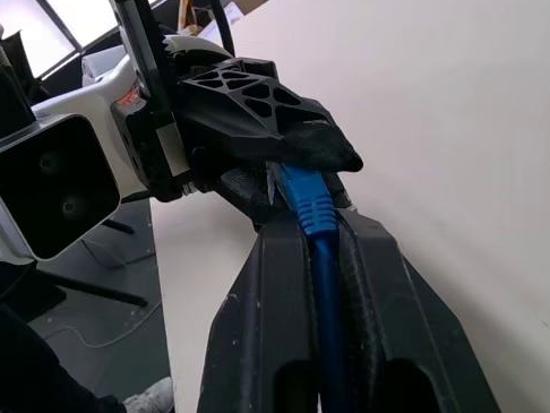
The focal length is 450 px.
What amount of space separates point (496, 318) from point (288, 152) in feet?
0.438

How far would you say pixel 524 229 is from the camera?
8.14 inches

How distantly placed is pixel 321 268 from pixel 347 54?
380 millimetres

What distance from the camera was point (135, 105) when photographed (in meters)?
0.161

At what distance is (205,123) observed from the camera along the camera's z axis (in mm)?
136

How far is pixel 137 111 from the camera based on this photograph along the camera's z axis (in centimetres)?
15.6

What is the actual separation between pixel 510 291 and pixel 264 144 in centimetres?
14.0

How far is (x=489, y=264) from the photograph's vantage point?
8.02 inches

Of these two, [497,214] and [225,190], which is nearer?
[225,190]

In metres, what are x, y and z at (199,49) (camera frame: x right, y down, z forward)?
(-0.032, -0.067, 0.186)

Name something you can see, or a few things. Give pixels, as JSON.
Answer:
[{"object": "blue cord", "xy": [324, 286]}]

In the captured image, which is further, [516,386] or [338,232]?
[516,386]

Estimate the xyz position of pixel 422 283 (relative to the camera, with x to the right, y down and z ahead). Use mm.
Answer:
(23, 12, 70)

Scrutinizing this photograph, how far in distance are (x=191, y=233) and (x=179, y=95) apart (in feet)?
0.633

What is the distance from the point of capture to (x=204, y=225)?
0.337 metres

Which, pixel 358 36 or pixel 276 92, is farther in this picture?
pixel 358 36

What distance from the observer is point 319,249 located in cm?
8.1

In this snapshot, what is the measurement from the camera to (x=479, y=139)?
25.7cm
